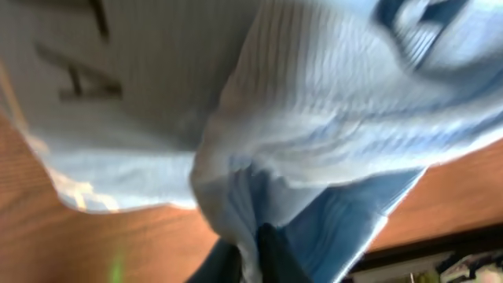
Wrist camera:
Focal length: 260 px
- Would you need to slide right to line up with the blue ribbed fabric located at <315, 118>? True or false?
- True.
